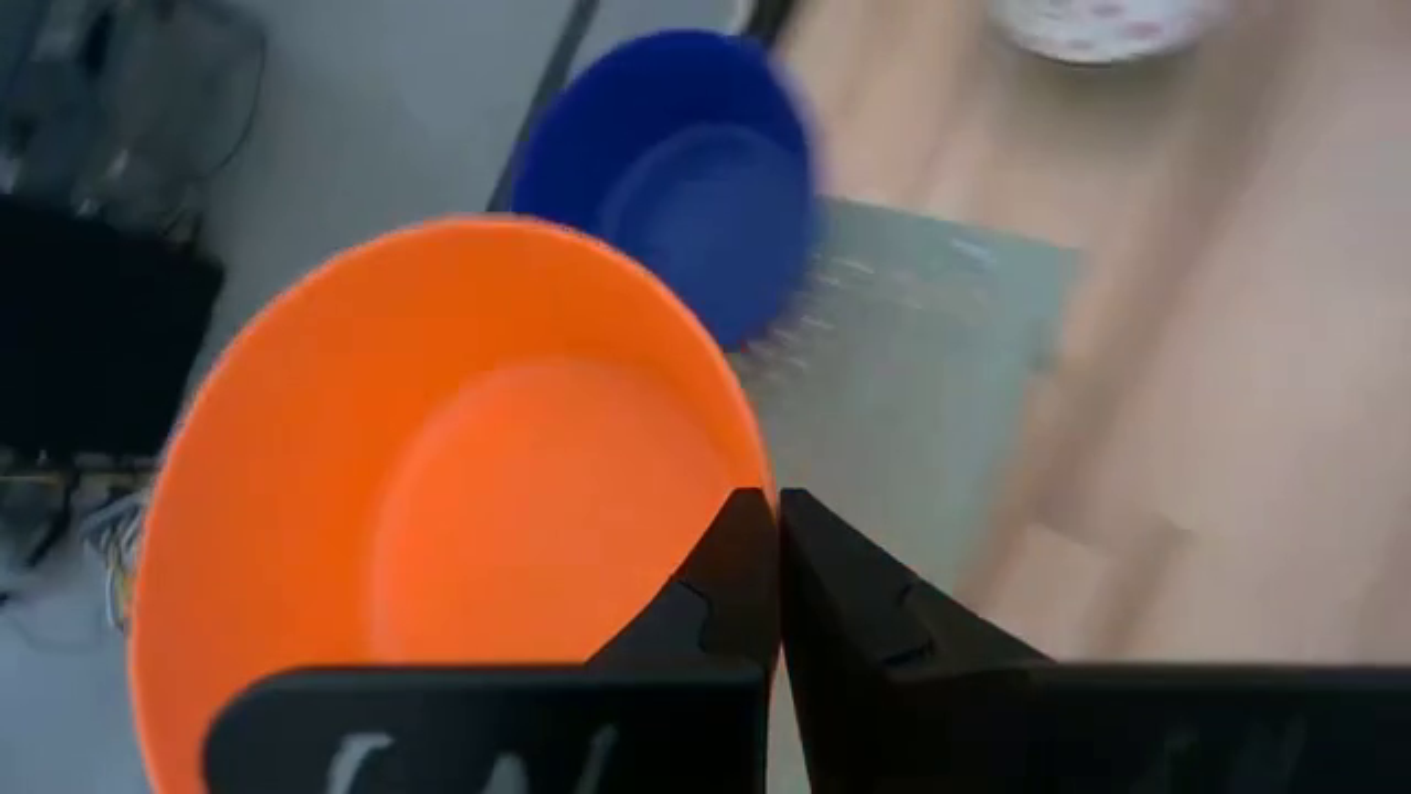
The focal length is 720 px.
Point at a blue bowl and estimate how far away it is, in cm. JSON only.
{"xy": [664, 157], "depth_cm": 27.9}
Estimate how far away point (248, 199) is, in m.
2.06
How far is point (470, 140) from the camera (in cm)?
173.2
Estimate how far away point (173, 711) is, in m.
0.12
